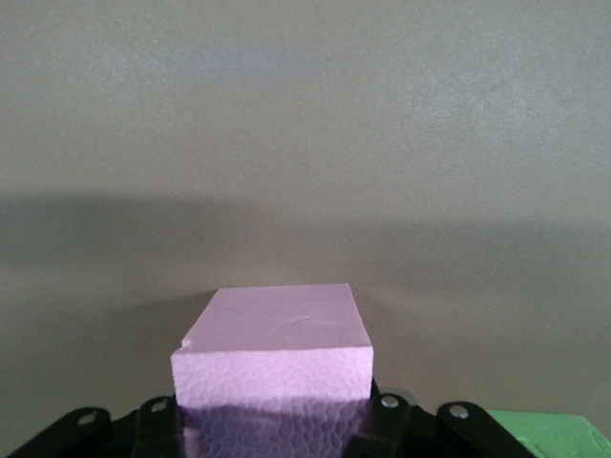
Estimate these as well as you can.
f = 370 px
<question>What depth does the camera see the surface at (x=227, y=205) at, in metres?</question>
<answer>0.166</answer>
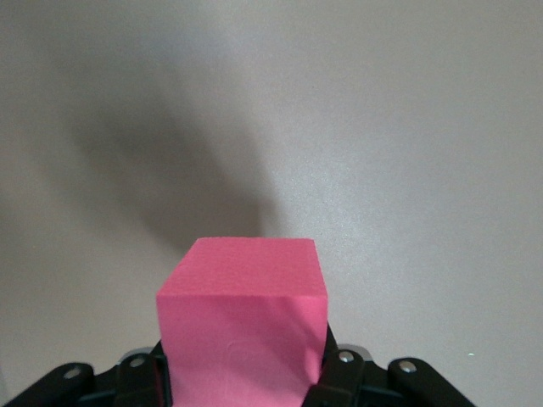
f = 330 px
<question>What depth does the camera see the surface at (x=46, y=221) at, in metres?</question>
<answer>0.232</answer>
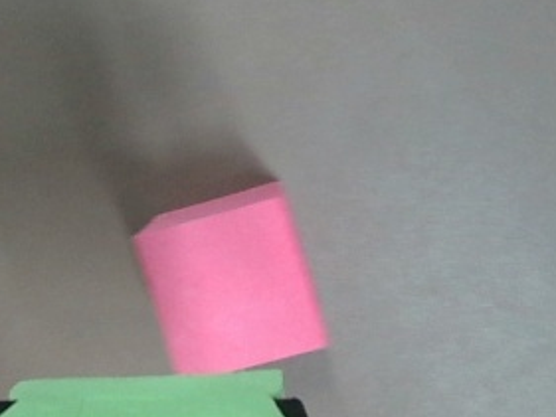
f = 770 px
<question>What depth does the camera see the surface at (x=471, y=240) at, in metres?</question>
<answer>0.351</answer>
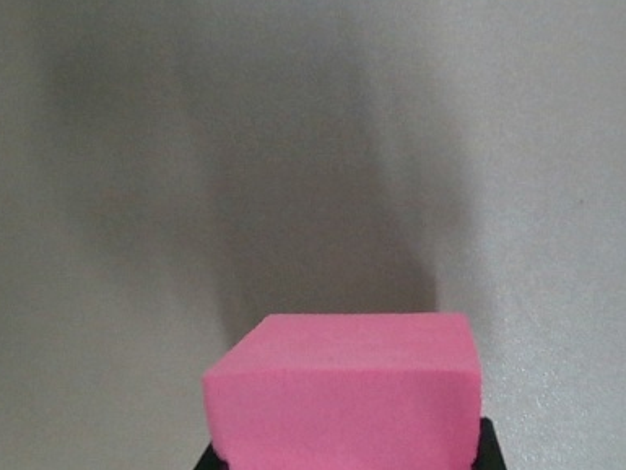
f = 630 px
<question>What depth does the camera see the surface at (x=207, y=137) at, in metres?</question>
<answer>0.221</answer>
